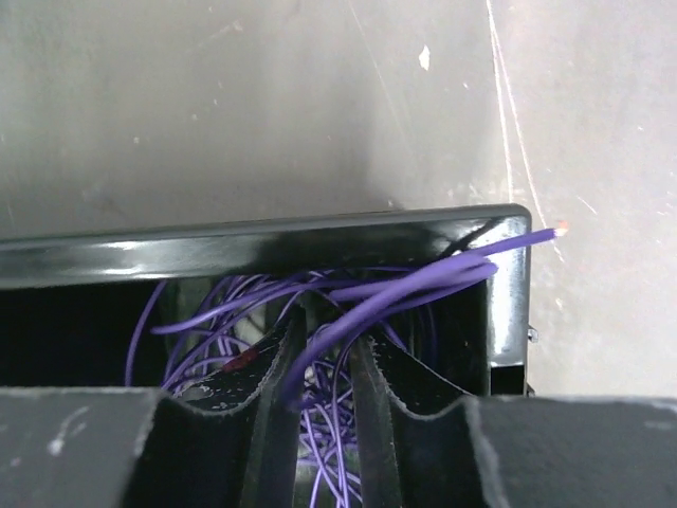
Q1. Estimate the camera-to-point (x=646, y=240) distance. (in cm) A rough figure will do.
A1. 16 cm.

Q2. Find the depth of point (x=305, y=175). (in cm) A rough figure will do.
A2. 15 cm.

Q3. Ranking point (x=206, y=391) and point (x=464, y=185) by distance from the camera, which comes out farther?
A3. Point (x=464, y=185).

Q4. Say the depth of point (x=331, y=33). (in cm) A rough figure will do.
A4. 14 cm.

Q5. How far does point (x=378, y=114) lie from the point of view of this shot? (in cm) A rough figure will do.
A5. 15 cm.

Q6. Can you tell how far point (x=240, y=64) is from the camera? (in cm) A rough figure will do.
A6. 15 cm.

